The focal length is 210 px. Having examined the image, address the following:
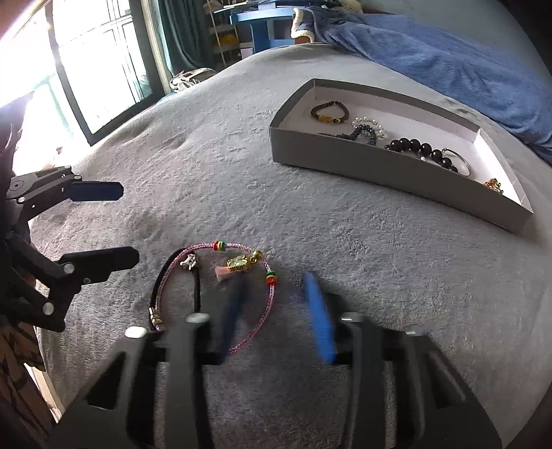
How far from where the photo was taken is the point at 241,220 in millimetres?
150

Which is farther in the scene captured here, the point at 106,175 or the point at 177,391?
the point at 106,175

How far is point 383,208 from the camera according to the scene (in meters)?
0.146

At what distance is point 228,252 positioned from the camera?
0.438ft

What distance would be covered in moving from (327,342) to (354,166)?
13.4 centimetres

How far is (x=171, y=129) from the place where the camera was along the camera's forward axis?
0.255 metres

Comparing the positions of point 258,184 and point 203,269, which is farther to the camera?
point 258,184

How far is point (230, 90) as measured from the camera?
0.325 meters

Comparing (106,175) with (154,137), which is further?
(154,137)

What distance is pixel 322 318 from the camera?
0.078 m

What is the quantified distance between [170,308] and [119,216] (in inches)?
4.40

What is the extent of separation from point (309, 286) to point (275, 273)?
0.087 ft

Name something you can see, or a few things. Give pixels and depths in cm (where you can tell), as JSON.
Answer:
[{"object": "pink cord bracelet", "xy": [266, 313]}, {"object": "window", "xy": [86, 69]}, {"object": "blue blanket", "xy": [449, 62]}, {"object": "butterfly charm", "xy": [238, 263], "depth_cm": 12.3}, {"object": "shallow grey box", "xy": [380, 173], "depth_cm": 15.0}, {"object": "black cord bracelet", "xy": [197, 287]}]

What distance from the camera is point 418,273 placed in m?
0.112

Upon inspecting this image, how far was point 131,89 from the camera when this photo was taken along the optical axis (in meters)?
1.279

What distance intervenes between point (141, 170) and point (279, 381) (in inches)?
9.46

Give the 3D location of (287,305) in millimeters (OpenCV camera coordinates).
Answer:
(8, 43, 111)

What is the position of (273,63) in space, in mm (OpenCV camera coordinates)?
(-1, -441, 450)
